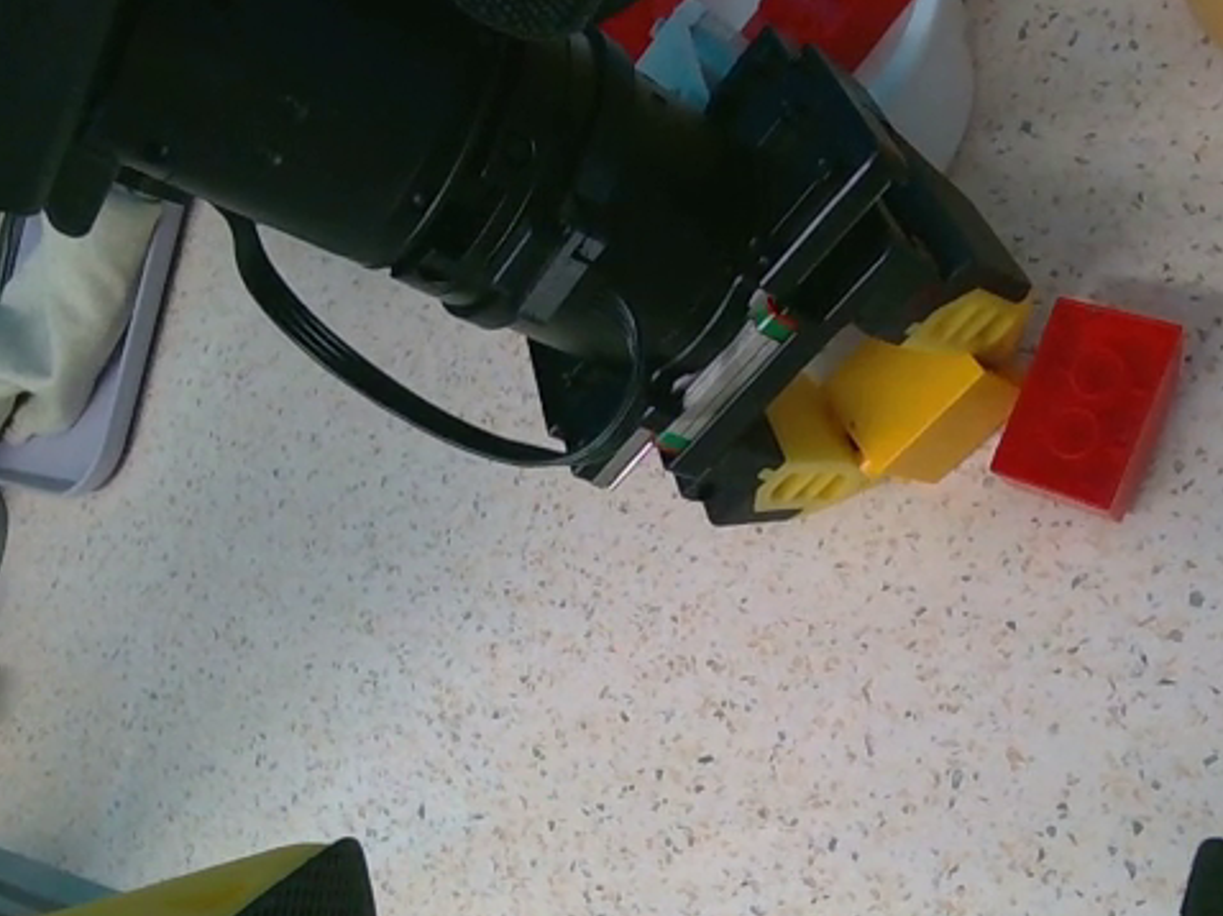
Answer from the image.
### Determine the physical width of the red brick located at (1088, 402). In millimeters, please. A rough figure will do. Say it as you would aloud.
thirty-five millimetres

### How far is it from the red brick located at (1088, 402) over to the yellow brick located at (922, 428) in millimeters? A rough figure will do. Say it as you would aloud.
forty-one millimetres

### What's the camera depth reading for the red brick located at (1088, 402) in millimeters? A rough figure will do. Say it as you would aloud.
two hundred forty-five millimetres

